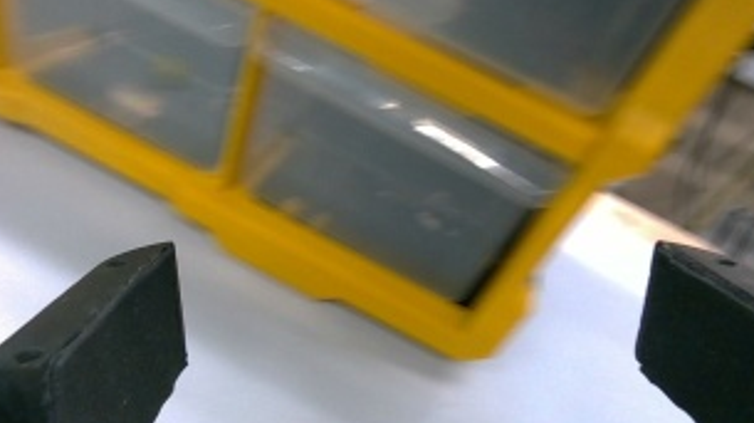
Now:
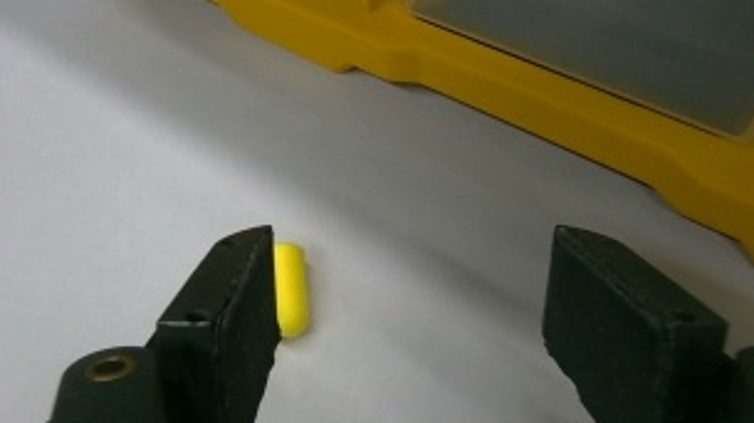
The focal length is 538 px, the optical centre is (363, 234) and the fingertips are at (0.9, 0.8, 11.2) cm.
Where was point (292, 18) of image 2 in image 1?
out of view
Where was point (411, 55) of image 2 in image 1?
[21, 102]
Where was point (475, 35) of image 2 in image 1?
[68, 97]
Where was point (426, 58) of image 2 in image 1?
[31, 104]
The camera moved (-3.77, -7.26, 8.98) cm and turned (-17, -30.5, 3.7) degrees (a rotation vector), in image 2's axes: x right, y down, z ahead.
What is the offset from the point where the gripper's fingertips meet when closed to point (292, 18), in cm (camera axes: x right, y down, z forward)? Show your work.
Match in image 1: out of view, so can't triangulate
Depth by eye ≈ 18.0 cm
Right of the camera = (x - centre x) · depth / focal length = (292 - 363) · 18.0 / 538 = -2.4 cm
Down from the camera = (y - centre y) · depth / focal length = (18 - 234) · 18.0 / 538 = -7.2 cm
Offset = (right, down, depth) - fingertips = (-2.4, -7.2, 18.0) - (0.9, 0.8, 11.2) = (-3.3, -8.0, 6.8) cm
Between the fingers? no
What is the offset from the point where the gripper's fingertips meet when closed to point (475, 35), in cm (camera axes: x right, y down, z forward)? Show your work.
Match in image 1: (68, 97)
Lens distortion: small
Without the rotation = (68, 97) rotated by (17, 30.5, -3.7) degrees = (354, -51)
Parallax in x = 354 - 475 = -121 px
Pixels from centre = 354 - 363 = -9 px
Depth = (focal length · move right - pixels from centre · move ahead) / parallax = (538 · (-3.77) - (-9) · 8.98) / (-121) = (-2028.26 - (-80.82)) / (-121) = -1947.44 / (-121) = 16.1 cm
Right of the camera = (x - centre x) · depth / focal length = (475 - 363) · 16.1 / 538 = 3.4 cm
Down from the camera = (y - centre y) · depth / focal length = (35 - 234) · 16.1 / 538 = -6.0 cm
Offset = (right, down, depth) - fingertips = (3.4, -6.0, 16.1) - (0.9, 0.8, 11.2) = (2.5, -6.8, 4.9) cm
Between the fingers? no
